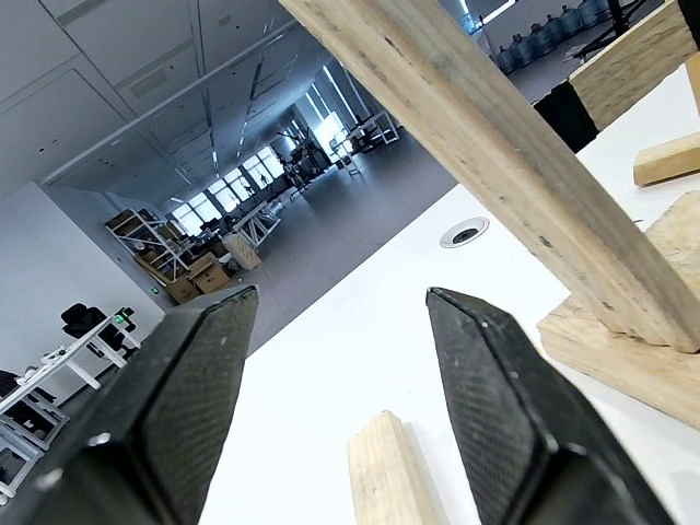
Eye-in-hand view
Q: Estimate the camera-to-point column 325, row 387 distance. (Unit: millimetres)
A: Relative to the camera, point column 325, row 387 sits at a depth of 303mm.
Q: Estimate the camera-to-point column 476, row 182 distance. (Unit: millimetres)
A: Relative to the camera, point column 476, row 182 sits at a depth of 132mm.
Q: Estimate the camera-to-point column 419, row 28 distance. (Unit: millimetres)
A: Relative to the camera, point column 419, row 28 sits at a depth of 100mm.
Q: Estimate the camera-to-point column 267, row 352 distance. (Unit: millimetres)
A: Relative to the camera, point column 267, row 352 sits at a depth of 438mm.
